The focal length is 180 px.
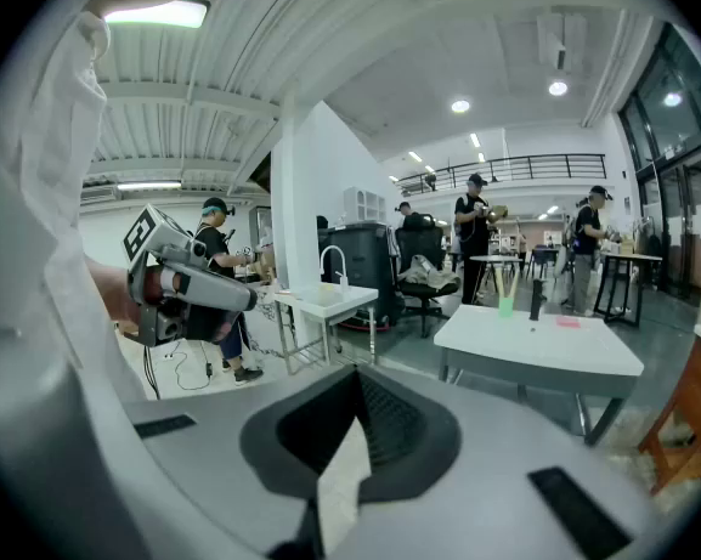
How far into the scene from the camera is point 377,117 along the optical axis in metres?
4.839

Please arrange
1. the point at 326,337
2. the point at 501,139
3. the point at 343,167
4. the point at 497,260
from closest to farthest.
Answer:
the point at 326,337 → the point at 497,260 → the point at 343,167 → the point at 501,139

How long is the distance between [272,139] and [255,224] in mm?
1490

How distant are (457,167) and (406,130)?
2.206 m

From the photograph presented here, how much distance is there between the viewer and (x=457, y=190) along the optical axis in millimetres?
4970

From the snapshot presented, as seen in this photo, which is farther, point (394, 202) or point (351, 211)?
point (394, 202)

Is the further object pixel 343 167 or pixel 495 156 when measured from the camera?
pixel 495 156

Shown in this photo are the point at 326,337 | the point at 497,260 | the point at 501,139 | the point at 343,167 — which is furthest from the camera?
the point at 501,139

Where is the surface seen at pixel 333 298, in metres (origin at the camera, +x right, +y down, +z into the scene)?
(-0.110, 0.118, 1.176)

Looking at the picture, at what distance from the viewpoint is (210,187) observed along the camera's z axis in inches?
140.01

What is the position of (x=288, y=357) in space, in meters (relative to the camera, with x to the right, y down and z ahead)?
(-0.544, 0.680, 1.504)

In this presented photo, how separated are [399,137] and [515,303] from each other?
6.441 metres

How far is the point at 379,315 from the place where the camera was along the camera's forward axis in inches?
66.74

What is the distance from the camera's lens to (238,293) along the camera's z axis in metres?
0.168

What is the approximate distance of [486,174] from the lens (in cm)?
460.2

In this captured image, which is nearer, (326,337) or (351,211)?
(326,337)

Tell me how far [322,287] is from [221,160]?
318.7 cm

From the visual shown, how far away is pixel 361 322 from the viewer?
66.75 inches

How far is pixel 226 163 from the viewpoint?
2.607 m

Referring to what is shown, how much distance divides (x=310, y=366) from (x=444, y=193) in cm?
623.2

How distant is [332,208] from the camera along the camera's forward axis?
9.260 feet

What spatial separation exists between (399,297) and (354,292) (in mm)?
851

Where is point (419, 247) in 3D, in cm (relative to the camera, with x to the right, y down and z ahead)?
(72.6, -34.4, 182.4)
